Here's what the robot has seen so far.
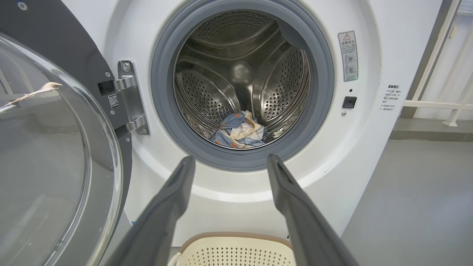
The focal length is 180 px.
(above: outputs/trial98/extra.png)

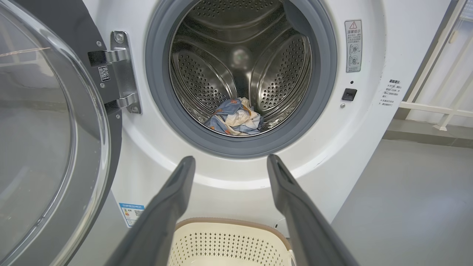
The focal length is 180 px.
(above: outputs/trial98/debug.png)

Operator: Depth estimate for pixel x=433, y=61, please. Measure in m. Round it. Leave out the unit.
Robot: 1.01
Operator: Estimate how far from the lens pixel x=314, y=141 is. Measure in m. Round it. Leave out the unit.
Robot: 0.36
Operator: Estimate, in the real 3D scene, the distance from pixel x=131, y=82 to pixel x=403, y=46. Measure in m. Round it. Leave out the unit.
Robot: 0.42
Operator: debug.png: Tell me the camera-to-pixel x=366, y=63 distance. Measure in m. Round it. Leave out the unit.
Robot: 0.28
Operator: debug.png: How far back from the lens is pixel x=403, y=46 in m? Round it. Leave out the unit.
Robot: 0.25
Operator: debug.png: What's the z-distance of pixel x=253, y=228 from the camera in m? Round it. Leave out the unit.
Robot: 0.43
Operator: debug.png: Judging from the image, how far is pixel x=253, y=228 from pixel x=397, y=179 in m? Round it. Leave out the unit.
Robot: 0.81
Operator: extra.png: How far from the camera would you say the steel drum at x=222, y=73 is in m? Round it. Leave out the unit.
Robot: 0.61
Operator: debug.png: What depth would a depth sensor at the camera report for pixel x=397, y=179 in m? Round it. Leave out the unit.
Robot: 0.81
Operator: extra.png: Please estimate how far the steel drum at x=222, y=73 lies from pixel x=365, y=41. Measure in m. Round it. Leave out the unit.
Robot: 0.43
